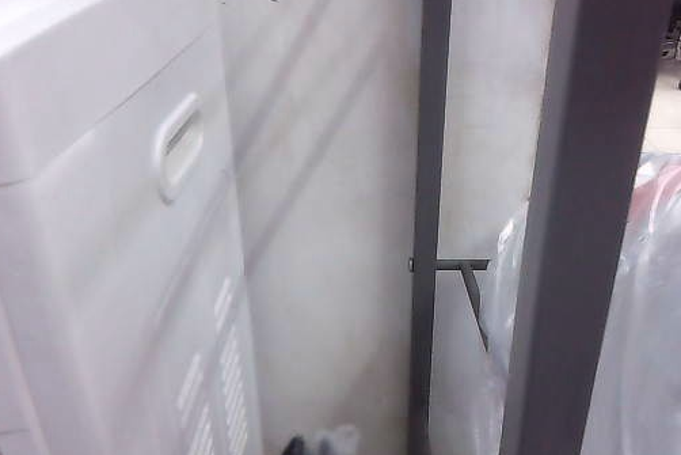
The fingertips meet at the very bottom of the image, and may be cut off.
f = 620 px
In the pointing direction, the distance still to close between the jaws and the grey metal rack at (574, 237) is 0.064 m.
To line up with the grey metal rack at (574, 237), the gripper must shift right.
